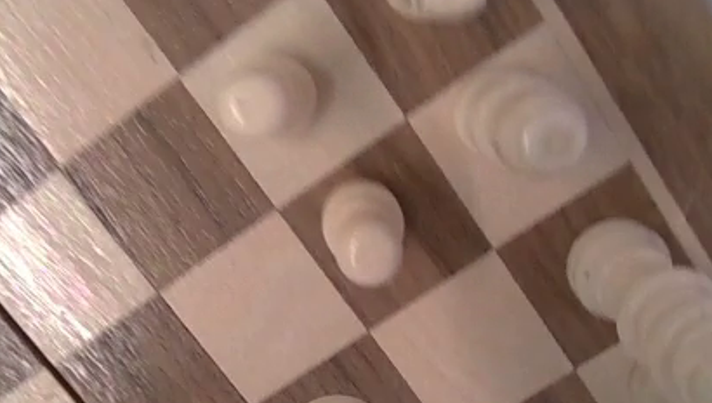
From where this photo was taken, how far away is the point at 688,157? 14.1 cm
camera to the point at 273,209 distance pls 14.4 cm
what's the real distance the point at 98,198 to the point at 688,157 11.2 cm
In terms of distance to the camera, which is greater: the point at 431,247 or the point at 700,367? The point at 431,247
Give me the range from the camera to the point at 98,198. 14.3 cm
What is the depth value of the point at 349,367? 15.0 cm
